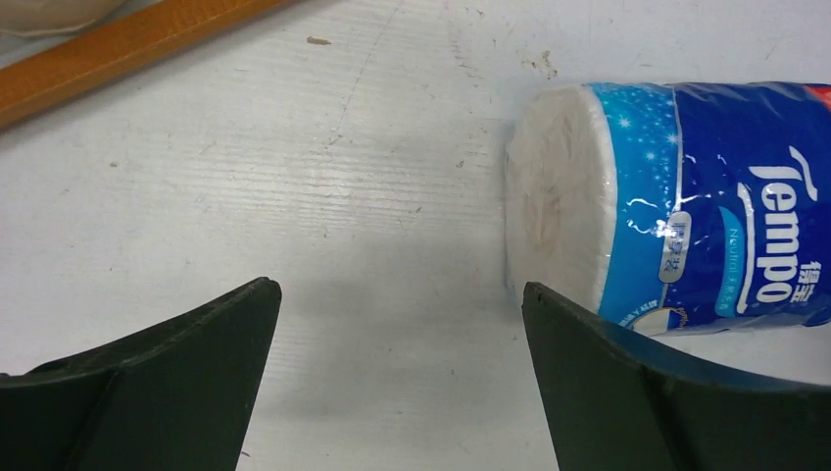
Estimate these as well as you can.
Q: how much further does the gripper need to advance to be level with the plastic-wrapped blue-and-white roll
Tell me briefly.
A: Around 2.2 centimeters forward.
